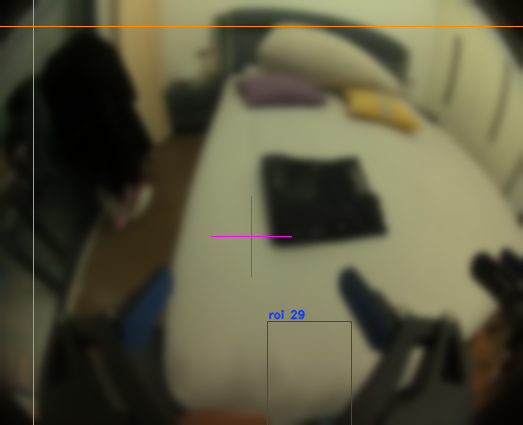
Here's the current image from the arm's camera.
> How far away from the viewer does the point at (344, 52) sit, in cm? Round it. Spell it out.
ninety-six centimetres
